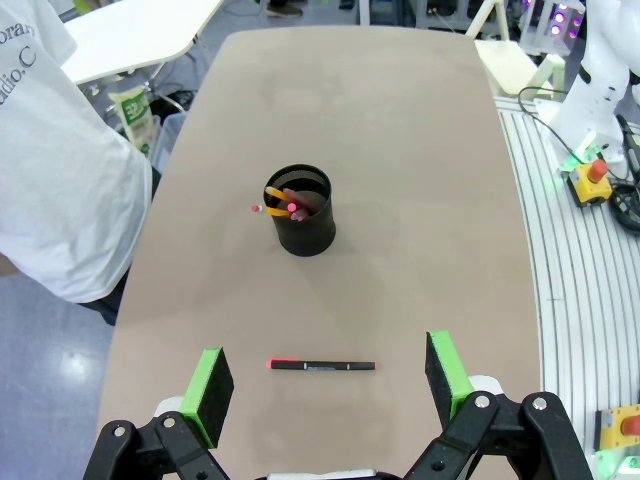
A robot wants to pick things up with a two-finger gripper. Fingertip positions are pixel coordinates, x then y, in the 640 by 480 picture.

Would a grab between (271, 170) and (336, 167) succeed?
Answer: No

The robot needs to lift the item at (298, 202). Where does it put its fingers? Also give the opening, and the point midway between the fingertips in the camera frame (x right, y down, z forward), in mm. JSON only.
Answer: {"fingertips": [[261, 204], [334, 202]], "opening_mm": 90, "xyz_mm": [-30, -54, 438]}

